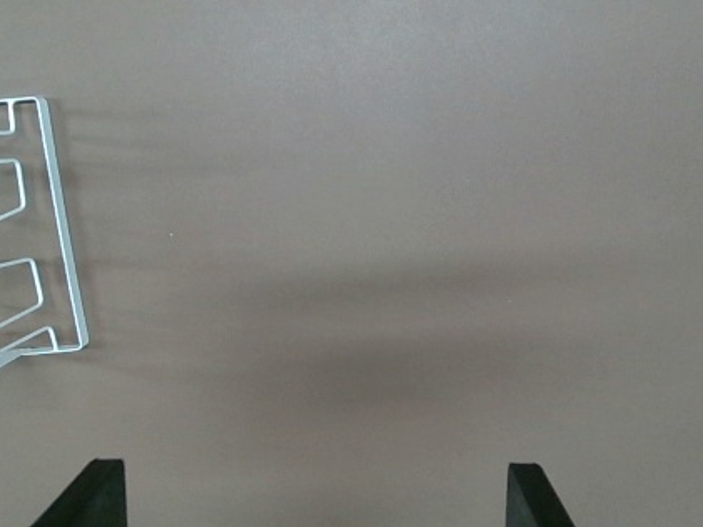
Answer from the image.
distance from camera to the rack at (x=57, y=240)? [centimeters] Its depth is about 58.2 centimeters.
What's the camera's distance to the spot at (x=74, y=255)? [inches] Close to 23.0 inches.
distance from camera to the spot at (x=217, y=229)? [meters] About 0.569 meters from the camera.
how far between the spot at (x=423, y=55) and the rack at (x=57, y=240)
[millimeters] Best guess: 361 millimeters.
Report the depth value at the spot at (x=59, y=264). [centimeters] 58.7 centimeters from the camera.
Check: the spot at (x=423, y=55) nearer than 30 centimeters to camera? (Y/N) N
